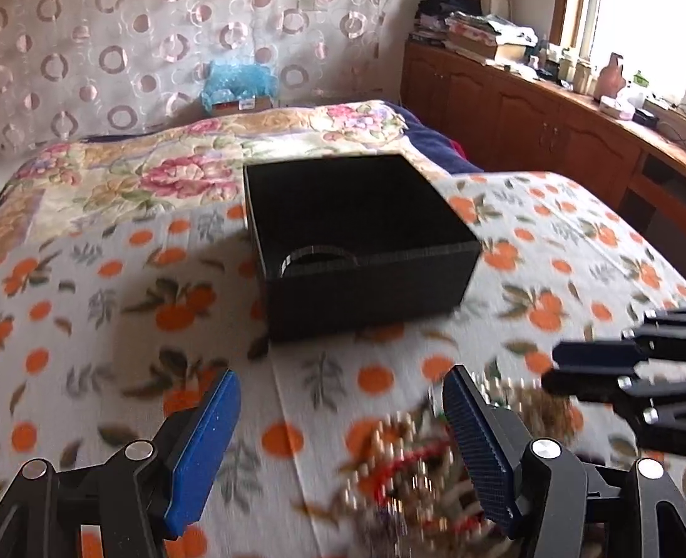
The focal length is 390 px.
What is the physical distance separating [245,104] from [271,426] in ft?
5.836

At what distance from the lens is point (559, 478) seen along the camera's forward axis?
61mm

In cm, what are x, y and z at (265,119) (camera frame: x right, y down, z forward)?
(-27.2, -55.4, 124.5)

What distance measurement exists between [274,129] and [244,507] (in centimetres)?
123.6

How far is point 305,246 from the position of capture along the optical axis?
0.293m

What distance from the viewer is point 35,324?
21.1 centimetres

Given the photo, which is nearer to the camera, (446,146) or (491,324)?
(491,324)

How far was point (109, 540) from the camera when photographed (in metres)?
0.045

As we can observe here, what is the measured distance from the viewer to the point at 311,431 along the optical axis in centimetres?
18.3

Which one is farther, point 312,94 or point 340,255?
point 312,94

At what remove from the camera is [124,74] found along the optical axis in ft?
4.875

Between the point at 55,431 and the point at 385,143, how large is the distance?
1.193 meters

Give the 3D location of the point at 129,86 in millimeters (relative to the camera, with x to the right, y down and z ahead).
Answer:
(-1068, -963, 1538)

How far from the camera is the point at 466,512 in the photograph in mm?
144

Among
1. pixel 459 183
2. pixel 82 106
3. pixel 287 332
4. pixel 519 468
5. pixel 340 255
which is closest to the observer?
pixel 519 468

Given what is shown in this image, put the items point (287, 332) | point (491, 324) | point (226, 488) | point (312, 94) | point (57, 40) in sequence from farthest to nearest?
point (312, 94) > point (57, 40) > point (491, 324) > point (287, 332) > point (226, 488)

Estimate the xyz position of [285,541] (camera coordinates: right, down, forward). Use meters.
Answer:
(-0.025, 0.115, 0.140)

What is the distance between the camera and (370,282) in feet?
0.672

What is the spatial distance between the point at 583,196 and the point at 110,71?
2002 millimetres

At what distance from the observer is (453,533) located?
13.6cm

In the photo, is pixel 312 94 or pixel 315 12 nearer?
pixel 315 12

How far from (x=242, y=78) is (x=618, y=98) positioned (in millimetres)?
1719

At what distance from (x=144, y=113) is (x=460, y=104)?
161.6 centimetres
